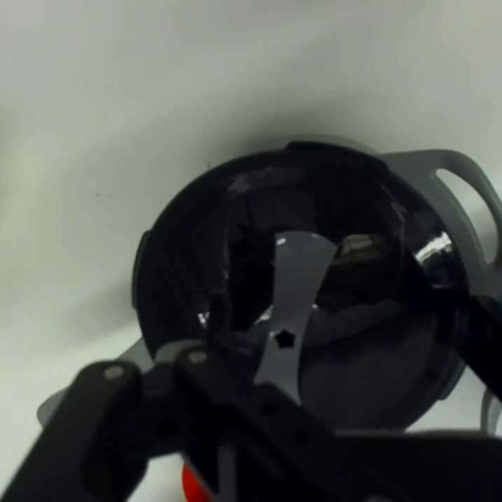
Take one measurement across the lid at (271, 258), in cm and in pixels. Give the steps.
Physical span ~ 9.3 cm
Opposite edges: (162, 213), (441, 328)
Apparent span = sqrt((441 - 162)**2 + (328 - 213)**2) = 302 px
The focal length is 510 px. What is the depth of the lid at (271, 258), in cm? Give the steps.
Distance from the camera = focal length * physical span / apparent span = 510 * 9.3 / 302 = 15.7 cm
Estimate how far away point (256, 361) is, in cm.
16.2
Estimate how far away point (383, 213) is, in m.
0.148
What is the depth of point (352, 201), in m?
0.149
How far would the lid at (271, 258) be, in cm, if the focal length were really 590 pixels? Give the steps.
Distance from the camera = focal length * physical span / apparent span = 590 * 9.3 / 302 = 18.2 cm
